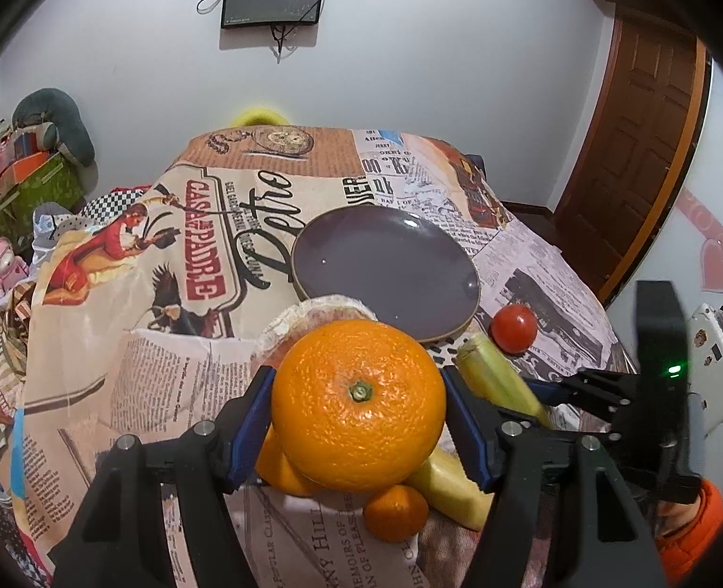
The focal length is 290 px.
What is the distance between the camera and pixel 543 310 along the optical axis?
31.5 cm

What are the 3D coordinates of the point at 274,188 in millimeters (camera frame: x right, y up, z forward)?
(-134, 163, 415)

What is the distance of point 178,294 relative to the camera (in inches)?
9.03

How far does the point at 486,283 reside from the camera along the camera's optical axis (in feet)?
1.068

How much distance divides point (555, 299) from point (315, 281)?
31.5 cm

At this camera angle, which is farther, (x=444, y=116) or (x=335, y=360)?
(x=444, y=116)

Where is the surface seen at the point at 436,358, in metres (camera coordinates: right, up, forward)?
(0.064, -0.055, 0.239)

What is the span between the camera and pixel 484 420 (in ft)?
0.256

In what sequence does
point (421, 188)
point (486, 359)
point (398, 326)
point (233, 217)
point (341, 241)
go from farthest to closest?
point (421, 188) > point (233, 217) > point (341, 241) > point (398, 326) > point (486, 359)

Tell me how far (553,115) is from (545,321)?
190.4 centimetres

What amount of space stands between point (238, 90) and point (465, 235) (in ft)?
3.888

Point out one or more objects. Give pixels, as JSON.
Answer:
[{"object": "orange sleeve", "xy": [692, 528]}]

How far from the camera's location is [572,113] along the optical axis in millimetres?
1336

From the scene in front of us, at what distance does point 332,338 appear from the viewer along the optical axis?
0.327 ft

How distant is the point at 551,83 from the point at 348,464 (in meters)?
2.113

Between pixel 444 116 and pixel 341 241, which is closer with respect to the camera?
pixel 341 241

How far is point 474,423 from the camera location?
0.077 metres

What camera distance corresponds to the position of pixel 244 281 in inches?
10.14
